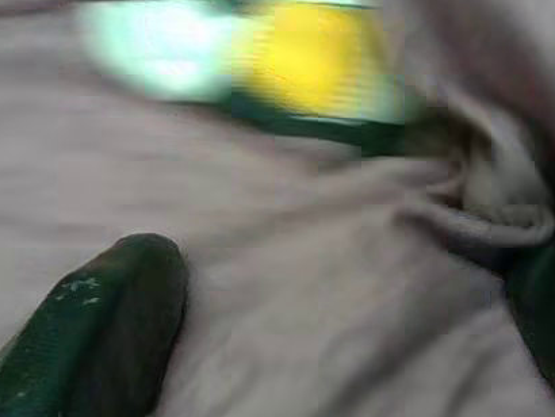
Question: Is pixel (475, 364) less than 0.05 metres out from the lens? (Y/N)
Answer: N

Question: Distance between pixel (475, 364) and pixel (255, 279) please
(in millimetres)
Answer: A straight line from pixel (475, 364) to pixel (255, 279) would be 41 millimetres long.

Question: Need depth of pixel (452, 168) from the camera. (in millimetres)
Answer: Pixel (452, 168) lies at roughly 95 millimetres from the camera.

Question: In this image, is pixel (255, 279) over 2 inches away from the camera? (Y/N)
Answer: Y

